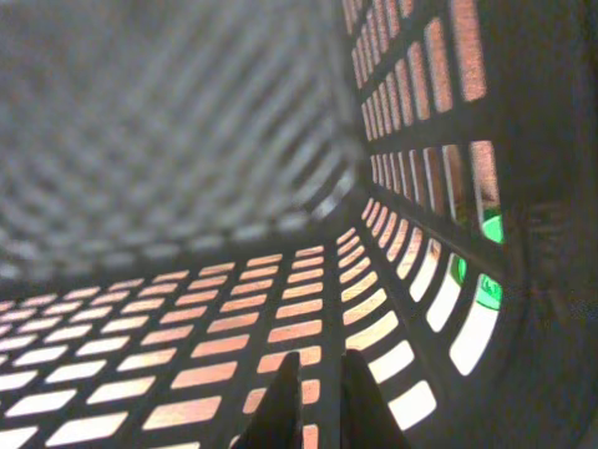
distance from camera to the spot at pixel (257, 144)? 31.3 cm
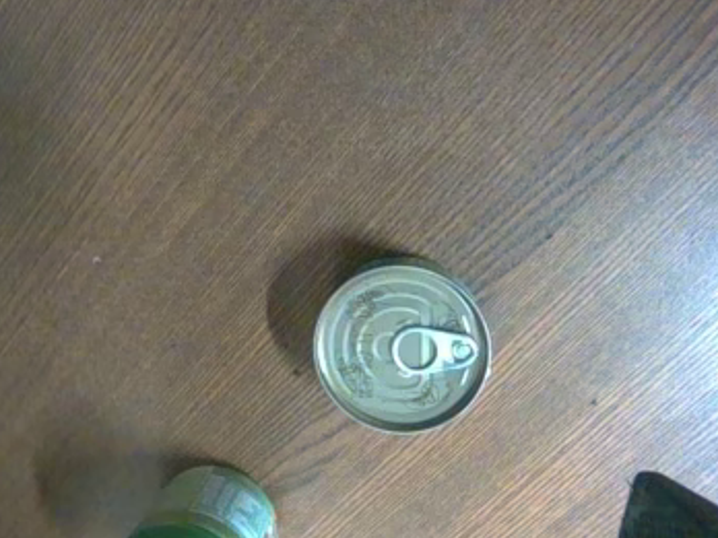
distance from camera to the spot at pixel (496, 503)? 33.7 cm
